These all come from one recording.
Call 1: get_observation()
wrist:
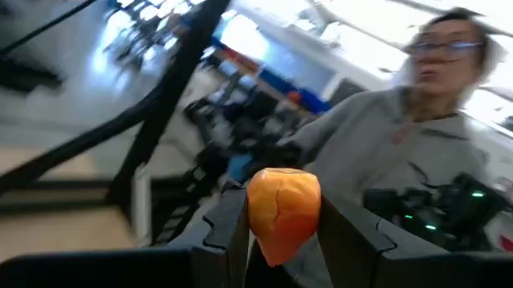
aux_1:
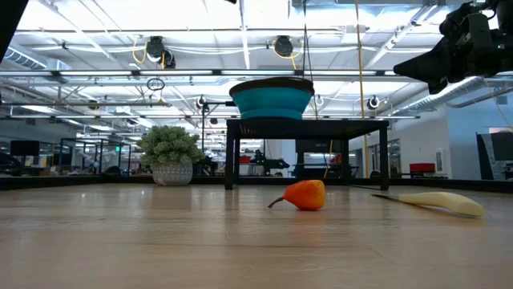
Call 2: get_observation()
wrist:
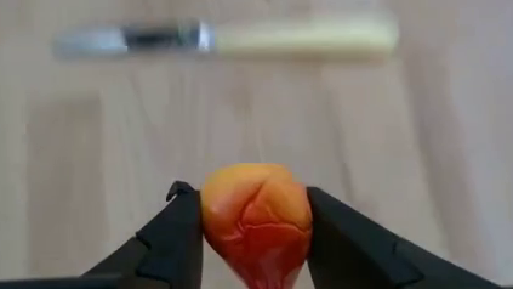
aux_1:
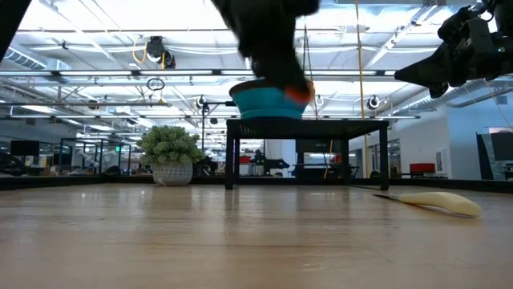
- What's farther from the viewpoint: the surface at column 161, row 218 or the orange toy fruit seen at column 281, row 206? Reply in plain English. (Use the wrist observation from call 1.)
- The surface at column 161, row 218 sits farther back.
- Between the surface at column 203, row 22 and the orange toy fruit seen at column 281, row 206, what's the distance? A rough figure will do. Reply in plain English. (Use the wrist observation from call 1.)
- Close to 431 mm.
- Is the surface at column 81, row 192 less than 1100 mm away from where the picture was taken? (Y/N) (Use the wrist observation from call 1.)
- Y
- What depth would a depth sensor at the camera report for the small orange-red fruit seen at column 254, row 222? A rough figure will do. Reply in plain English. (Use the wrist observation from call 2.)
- Close to 89 mm.
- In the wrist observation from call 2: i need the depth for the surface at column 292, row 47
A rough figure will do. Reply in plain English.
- I'd estimate 249 mm.
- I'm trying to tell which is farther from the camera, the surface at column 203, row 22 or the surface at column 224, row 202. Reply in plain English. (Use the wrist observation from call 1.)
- The surface at column 203, row 22.
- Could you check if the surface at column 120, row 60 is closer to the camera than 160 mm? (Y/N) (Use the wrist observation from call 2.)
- N
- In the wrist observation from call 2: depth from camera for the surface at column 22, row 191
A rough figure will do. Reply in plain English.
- About 223 mm from the camera.
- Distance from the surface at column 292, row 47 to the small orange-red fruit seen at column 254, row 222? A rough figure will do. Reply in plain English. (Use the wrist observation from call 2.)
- Roughly 180 mm in a straight line.
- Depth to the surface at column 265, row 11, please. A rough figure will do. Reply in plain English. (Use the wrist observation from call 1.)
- Estimated at 4978 mm.
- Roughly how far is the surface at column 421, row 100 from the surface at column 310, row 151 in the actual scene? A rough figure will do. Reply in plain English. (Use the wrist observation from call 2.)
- Somewhere around 74 mm.
